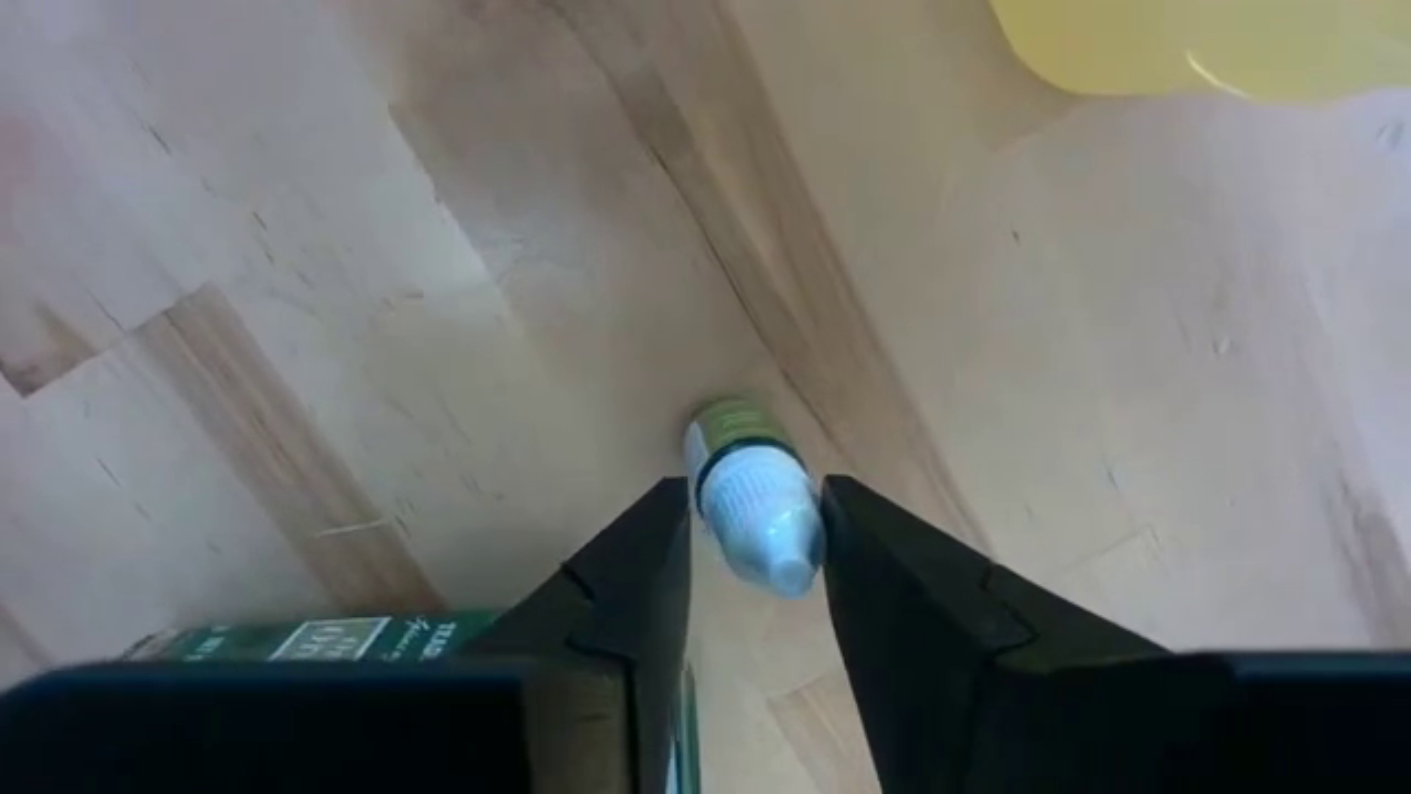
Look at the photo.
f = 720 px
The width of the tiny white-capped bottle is 1.6 centimetres.
